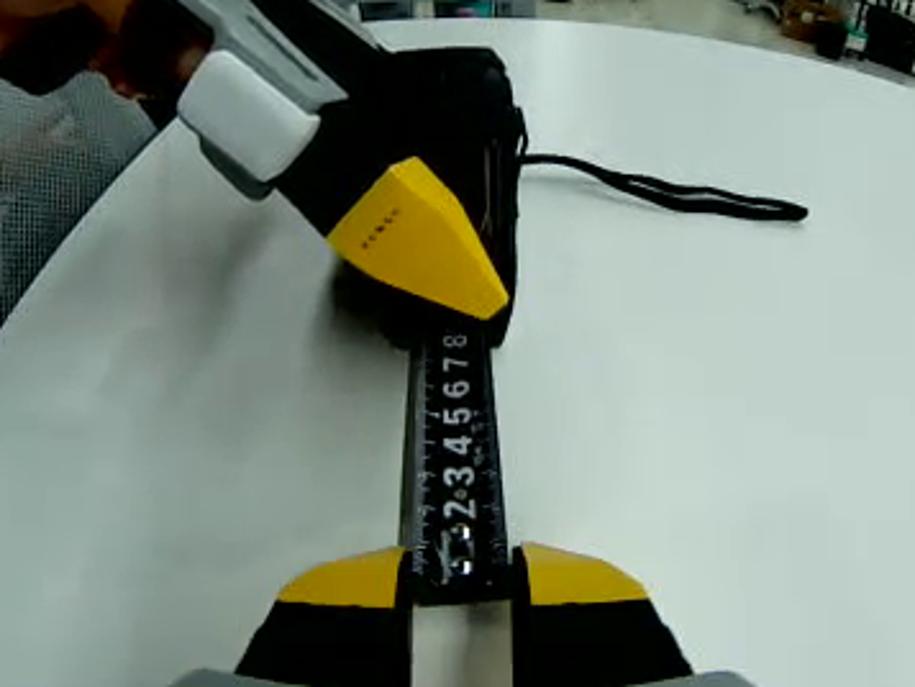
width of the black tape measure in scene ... 24 mm
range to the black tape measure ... 117 mm
